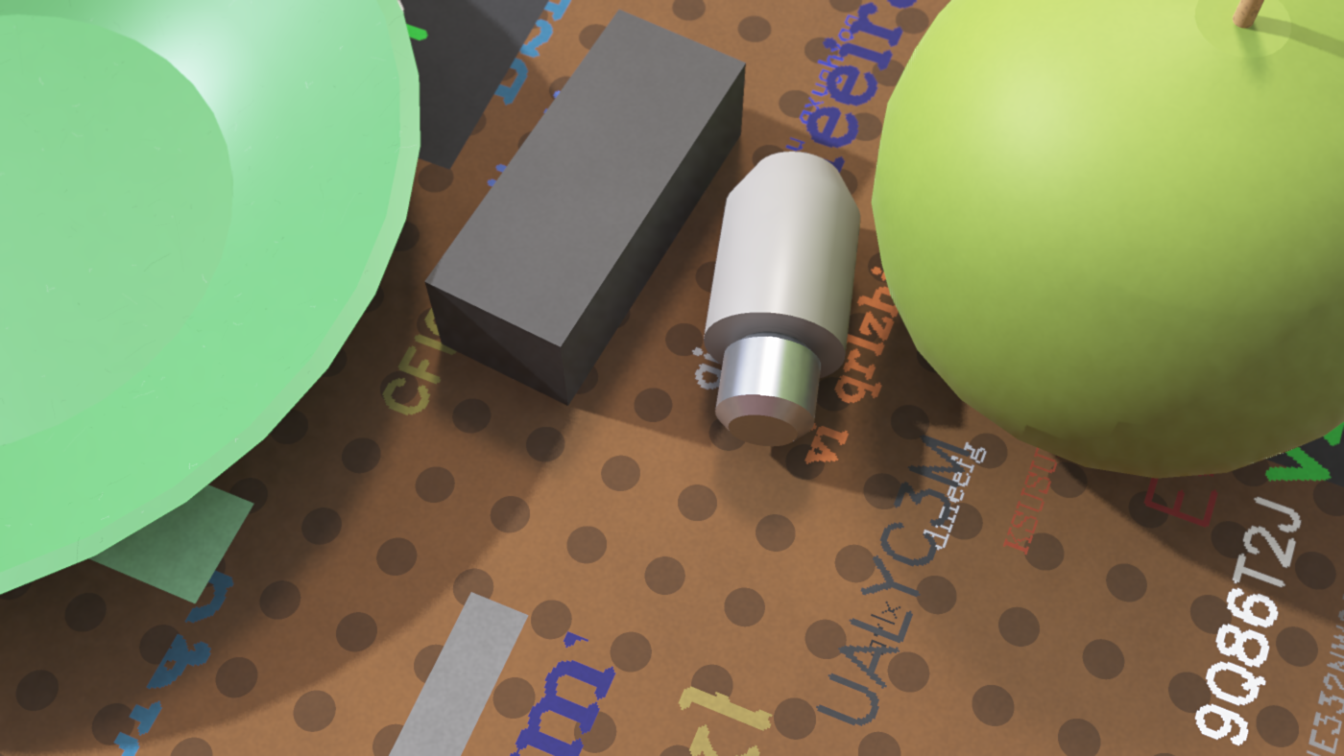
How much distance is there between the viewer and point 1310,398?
196 mm

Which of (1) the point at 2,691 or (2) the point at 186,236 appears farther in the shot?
(2) the point at 186,236

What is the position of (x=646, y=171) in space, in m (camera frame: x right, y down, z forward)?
(-0.004, -0.032, 0.244)

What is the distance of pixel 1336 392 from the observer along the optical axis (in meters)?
0.198

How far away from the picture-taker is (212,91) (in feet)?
0.883

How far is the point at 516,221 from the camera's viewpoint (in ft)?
0.787

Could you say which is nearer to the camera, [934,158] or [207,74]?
[934,158]

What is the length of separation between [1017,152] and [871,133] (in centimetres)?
8.0

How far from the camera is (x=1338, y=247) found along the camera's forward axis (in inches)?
7.29

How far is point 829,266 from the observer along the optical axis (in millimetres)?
236

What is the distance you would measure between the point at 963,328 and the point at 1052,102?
3.2cm

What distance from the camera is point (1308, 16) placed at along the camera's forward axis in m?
0.190

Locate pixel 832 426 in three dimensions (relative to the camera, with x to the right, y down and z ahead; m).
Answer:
(0.025, 0.008, 0.245)

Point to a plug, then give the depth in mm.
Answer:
[781, 295], 231 mm

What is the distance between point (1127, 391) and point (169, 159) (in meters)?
0.161

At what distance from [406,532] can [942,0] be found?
13.6cm

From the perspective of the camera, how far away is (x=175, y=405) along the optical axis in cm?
23.5

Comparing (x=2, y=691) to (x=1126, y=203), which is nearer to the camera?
(x=1126, y=203)
